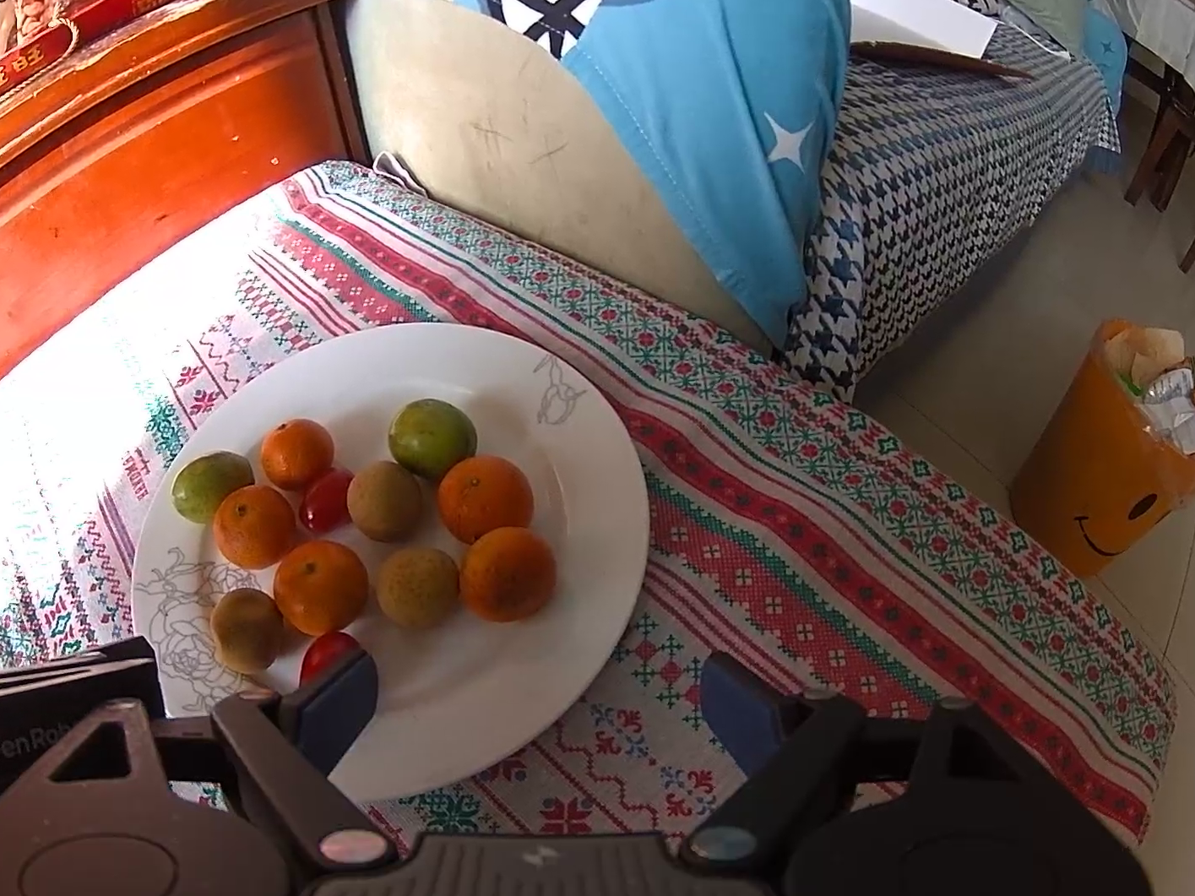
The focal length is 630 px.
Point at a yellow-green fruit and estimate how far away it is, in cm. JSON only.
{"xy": [417, 580], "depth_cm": 19.2}
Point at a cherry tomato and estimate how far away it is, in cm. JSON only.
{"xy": [323, 507], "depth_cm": 22.3}
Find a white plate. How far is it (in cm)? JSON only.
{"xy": [469, 691], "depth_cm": 19.1}
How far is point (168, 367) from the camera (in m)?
0.293
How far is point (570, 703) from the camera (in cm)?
17.9
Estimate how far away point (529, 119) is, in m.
0.265
